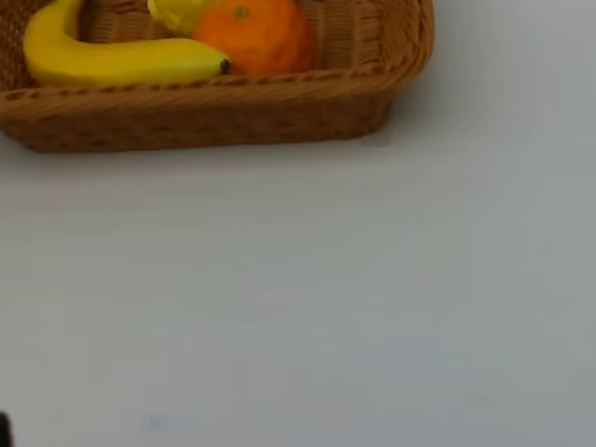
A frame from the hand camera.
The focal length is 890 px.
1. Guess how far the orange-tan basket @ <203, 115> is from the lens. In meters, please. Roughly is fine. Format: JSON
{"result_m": 0.53}
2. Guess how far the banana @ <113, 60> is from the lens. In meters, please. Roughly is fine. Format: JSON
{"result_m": 0.55}
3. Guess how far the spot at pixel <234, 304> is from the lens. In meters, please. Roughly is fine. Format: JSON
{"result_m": 0.49}
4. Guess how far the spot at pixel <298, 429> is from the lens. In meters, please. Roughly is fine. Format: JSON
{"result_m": 0.43}
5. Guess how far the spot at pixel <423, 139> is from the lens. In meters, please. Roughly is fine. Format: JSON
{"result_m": 0.55}
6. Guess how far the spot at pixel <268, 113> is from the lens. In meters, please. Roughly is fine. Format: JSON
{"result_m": 0.53}
